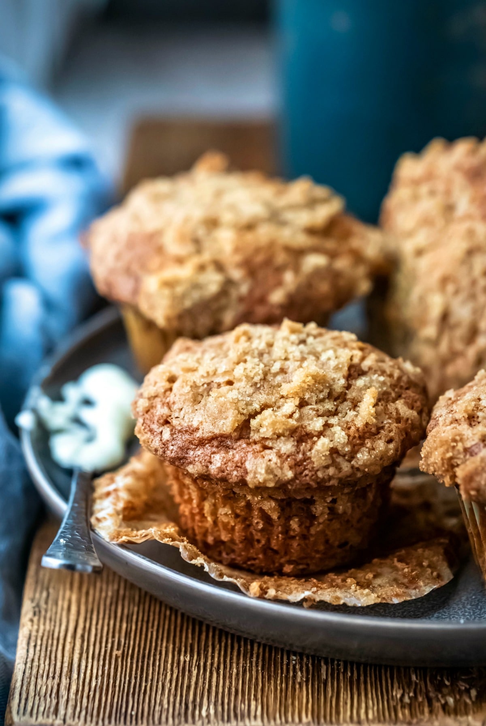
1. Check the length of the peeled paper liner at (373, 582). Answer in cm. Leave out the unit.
9.1
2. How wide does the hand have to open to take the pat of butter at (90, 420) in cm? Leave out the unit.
3.4
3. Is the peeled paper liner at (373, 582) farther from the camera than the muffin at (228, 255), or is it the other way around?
muffin
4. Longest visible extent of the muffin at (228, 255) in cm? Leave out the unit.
9.0
